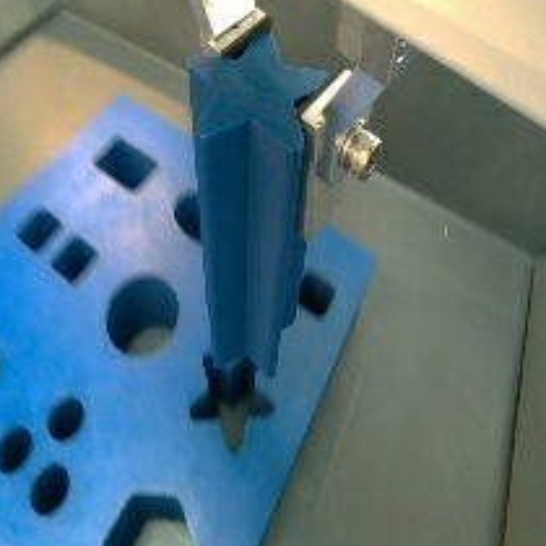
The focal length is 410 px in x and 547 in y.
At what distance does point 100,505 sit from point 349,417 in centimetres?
15.9

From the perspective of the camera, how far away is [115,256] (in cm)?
25.3

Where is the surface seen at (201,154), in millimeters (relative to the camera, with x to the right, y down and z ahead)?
(-19, -23, 106)

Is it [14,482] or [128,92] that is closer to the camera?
[14,482]

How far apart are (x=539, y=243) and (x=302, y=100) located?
31.4 cm

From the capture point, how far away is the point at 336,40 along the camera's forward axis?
0.325 meters

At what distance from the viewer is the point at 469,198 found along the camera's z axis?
350 millimetres

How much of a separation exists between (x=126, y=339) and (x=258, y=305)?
0.517 feet

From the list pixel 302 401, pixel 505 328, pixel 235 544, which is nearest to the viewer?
pixel 235 544

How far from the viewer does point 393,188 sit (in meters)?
0.374

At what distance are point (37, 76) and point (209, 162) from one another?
0.391 m

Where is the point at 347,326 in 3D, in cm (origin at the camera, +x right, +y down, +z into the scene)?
(4.5, 2.4, 24.8)

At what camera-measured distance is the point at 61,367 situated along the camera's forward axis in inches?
8.58

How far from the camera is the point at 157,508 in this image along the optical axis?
21.3 centimetres

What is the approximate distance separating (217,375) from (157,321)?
62 millimetres

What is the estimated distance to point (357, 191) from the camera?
368mm

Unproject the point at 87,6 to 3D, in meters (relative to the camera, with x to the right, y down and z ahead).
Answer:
(-0.208, -0.224, 0.437)

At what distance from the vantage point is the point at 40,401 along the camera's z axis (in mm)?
209

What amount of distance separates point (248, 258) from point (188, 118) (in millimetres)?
288

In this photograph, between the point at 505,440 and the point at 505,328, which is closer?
the point at 505,440

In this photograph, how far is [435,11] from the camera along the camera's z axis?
6.7cm

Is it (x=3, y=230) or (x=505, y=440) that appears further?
(x=505, y=440)

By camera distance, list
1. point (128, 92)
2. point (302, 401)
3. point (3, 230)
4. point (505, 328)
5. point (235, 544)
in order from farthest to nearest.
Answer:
point (128, 92)
point (505, 328)
point (3, 230)
point (302, 401)
point (235, 544)
